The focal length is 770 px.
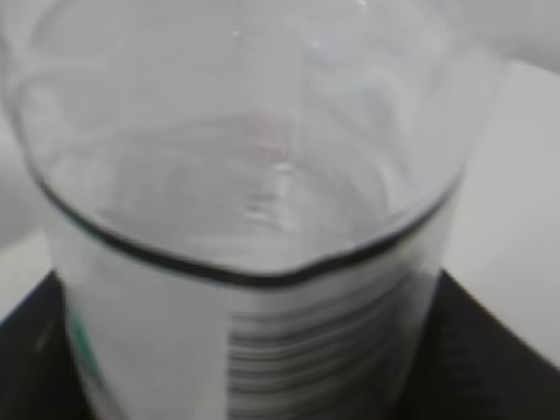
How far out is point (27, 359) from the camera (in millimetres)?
85

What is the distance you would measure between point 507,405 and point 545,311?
20.9 cm

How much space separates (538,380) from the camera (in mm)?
83

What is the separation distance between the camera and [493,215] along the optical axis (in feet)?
1.04

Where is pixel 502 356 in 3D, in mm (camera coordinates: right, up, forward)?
(24, -16, 88)

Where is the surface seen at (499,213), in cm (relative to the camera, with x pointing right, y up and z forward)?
(8.8, -0.1, 31.7)

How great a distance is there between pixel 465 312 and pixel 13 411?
2.08 inches

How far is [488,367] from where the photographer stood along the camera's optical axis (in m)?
0.09

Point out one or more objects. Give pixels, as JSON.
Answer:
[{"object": "bottle", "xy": [247, 234]}]

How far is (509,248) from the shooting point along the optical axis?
0.30 metres

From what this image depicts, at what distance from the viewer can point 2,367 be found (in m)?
0.08

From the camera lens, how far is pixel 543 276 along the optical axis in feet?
0.95

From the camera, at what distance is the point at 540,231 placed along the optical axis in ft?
1.01
